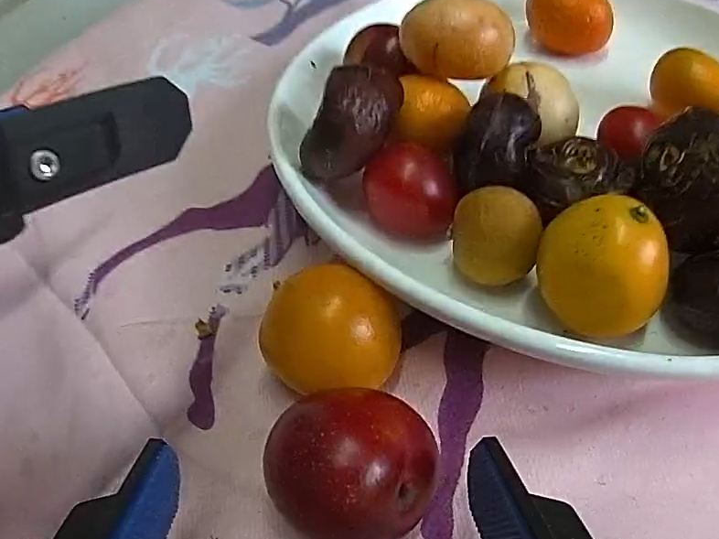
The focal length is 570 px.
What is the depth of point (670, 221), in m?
0.130
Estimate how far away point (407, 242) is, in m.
0.180
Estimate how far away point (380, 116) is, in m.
0.163
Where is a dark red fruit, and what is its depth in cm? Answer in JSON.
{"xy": [349, 464], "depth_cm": 11.0}
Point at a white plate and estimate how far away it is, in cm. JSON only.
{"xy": [654, 22], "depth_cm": 23.5}
